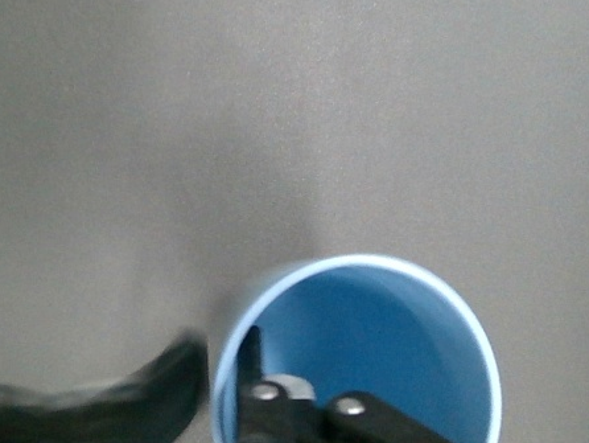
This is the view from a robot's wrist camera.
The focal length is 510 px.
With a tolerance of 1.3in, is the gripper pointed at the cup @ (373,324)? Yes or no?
no
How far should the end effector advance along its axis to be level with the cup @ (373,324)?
approx. 56mm
